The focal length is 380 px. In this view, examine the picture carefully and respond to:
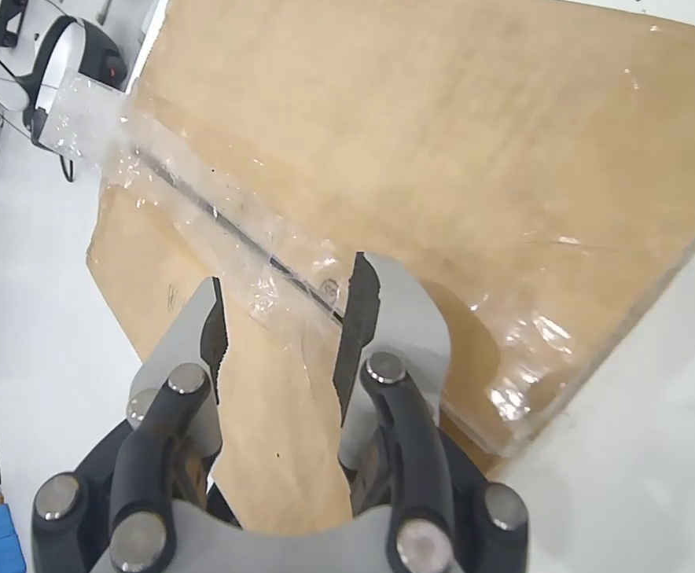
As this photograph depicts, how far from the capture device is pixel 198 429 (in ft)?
0.250

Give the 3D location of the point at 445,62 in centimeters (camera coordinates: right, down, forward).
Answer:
(3.2, -7.4, 12.8)

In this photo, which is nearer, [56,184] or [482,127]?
[482,127]

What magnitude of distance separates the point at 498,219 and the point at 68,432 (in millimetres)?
2725

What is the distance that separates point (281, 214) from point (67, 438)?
8.790 feet

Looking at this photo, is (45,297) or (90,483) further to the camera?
(45,297)

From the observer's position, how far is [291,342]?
0.514ft

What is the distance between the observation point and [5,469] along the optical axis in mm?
2615

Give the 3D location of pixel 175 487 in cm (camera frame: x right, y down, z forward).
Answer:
(-3.1, 3.7, 6.3)

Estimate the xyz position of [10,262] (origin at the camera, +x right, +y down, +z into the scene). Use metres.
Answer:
(-2.852, -0.199, 2.760)

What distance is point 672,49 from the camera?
9.6cm

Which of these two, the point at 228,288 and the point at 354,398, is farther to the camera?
the point at 228,288

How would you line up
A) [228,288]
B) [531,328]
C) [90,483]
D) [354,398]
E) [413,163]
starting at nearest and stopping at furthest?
1. [90,483]
2. [354,398]
3. [531,328]
4. [413,163]
5. [228,288]

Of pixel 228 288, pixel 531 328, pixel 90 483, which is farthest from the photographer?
pixel 228 288

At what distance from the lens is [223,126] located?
0.629ft

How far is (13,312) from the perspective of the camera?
2656 mm

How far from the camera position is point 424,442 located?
7.2 centimetres

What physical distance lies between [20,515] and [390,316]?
3762 mm

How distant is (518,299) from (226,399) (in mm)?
140

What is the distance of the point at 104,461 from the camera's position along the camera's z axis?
68mm

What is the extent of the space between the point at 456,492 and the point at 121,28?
263.4 cm

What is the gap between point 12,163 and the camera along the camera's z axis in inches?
114.35

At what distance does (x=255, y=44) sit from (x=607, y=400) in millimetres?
280
